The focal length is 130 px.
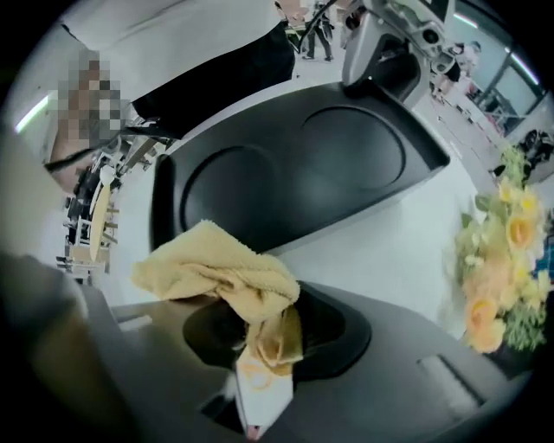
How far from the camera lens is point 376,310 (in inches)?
2.11

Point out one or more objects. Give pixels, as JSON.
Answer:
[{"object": "yellow cloth", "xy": [220, 272]}]

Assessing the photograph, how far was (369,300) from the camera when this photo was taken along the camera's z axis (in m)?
0.063
